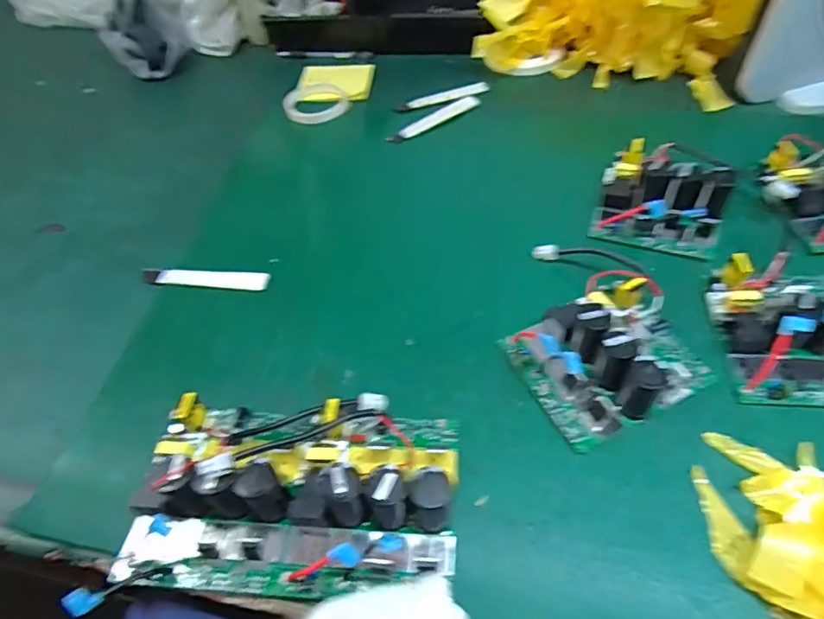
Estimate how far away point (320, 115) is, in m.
0.745
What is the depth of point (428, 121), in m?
0.718
